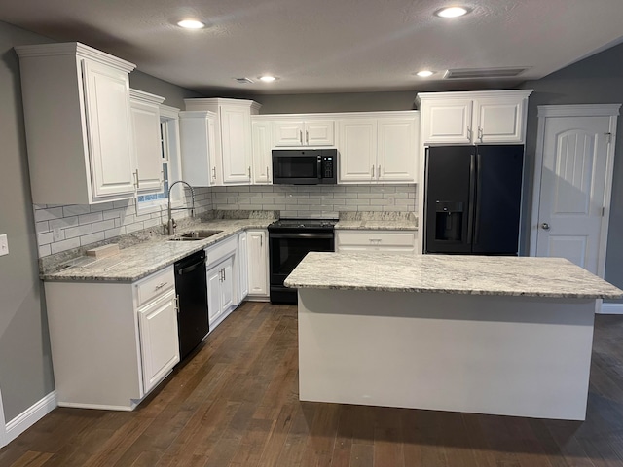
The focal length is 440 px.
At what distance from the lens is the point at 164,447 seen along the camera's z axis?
96.3 inches

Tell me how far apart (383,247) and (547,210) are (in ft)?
5.68

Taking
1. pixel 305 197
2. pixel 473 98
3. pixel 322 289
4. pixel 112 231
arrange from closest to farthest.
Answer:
pixel 322 289
pixel 112 231
pixel 473 98
pixel 305 197

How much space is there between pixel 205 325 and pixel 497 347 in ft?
7.71

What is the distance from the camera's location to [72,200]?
8.81 feet

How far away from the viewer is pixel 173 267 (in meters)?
3.21

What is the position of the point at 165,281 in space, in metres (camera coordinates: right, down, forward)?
(-1.01, 0.34, 3.09)

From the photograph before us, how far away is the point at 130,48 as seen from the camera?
10.1 ft

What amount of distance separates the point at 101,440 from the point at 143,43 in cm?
248

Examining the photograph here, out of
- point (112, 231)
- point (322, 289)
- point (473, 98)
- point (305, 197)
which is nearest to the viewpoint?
point (322, 289)

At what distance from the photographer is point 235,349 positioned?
12.3ft

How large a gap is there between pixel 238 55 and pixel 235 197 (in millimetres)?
2355

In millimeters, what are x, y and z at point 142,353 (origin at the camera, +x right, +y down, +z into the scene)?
(-1067, 760, 2805)

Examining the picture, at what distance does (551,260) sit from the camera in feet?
10.1

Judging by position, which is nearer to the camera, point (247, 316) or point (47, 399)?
point (47, 399)

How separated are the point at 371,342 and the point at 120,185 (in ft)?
6.44

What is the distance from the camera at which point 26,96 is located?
2604mm

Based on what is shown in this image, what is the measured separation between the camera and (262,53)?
10.7 ft

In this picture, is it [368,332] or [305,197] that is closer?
[368,332]

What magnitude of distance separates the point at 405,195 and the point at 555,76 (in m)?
1.90

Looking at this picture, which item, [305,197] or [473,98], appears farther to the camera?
[305,197]

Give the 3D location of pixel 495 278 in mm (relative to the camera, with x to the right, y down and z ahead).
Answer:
(1066, 261, 2564)

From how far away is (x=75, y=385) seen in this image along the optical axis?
285 centimetres
